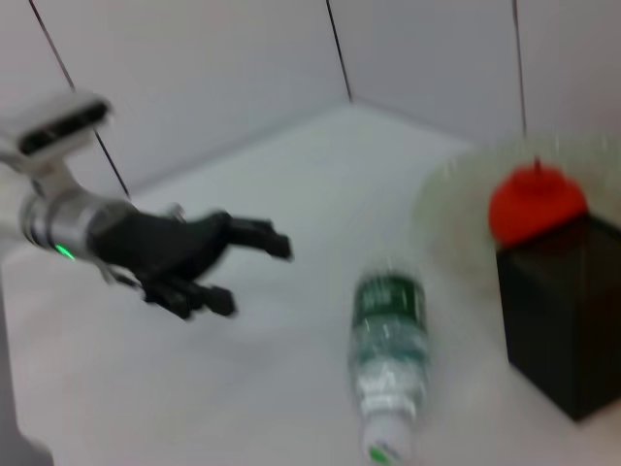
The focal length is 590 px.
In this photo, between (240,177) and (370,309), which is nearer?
(370,309)

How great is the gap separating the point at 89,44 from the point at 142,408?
20.98 inches

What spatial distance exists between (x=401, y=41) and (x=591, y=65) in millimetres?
307

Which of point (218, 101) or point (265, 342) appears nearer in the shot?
point (265, 342)

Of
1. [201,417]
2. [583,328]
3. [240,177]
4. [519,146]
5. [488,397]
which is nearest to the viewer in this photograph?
[583,328]

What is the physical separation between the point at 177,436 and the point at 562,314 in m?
0.306

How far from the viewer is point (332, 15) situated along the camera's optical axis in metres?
0.934

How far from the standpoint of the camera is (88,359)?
23.35 inches

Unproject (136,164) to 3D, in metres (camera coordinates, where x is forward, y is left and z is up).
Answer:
(0.898, 0.275, 0.106)

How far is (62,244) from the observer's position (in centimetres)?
46.6

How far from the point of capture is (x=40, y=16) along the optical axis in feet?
2.544

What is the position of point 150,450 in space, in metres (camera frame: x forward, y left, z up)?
(0.466, 0.130, -0.170)

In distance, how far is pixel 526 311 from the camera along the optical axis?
1.234ft

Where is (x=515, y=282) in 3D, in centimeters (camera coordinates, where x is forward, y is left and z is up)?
(37.3, -12.6, -3.0)

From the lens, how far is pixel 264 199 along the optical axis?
805 millimetres

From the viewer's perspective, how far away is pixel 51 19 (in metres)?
0.782

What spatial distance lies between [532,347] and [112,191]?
2.289 feet

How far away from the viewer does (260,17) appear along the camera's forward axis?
893 millimetres

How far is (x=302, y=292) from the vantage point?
0.595m

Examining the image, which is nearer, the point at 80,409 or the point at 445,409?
the point at 445,409

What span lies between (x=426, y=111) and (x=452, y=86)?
0.081 meters

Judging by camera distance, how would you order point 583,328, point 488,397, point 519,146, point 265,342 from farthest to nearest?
point 519,146 → point 265,342 → point 488,397 → point 583,328

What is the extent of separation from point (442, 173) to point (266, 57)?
415 mm
